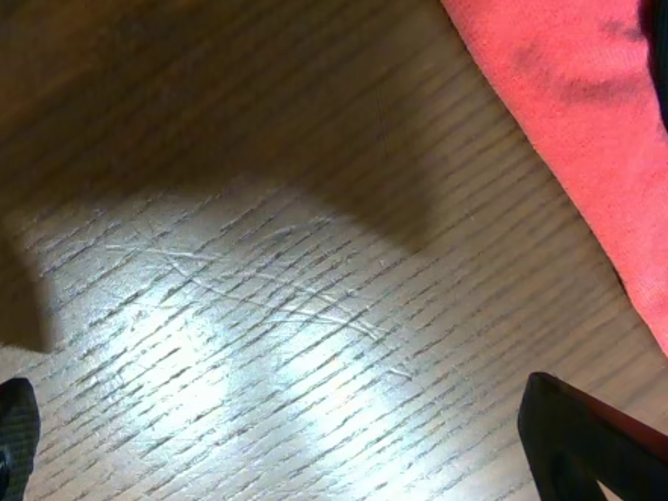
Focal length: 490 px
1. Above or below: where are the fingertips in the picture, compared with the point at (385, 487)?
Above.
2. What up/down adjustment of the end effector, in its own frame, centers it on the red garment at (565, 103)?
54 millimetres up.
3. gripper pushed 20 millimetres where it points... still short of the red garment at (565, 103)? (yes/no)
Yes.
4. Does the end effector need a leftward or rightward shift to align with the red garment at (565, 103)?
Right.
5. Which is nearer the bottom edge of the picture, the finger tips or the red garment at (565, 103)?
The finger tips.
